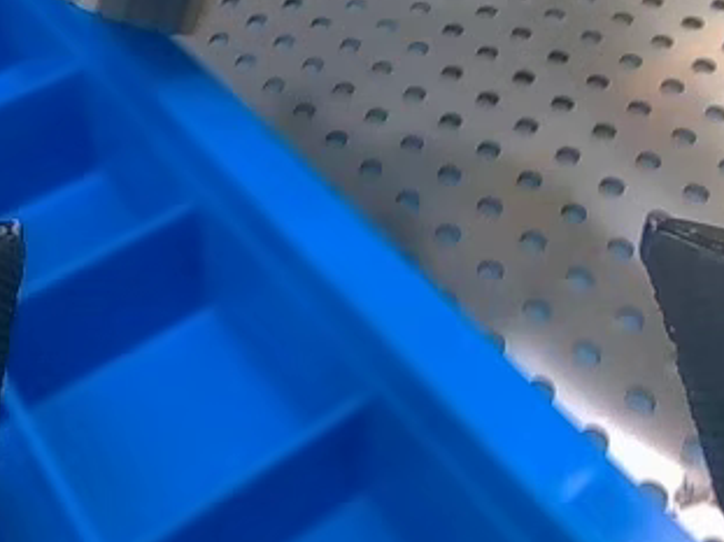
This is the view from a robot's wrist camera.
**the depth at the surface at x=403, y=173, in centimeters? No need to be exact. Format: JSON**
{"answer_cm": 25}

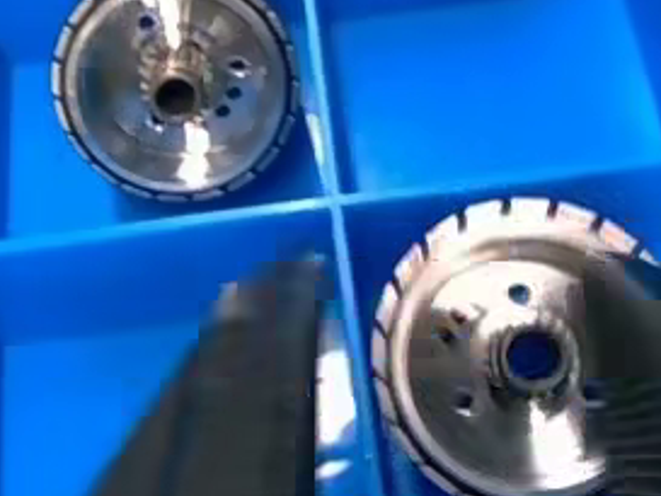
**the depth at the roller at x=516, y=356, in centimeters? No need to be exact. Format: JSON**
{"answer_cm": 12}

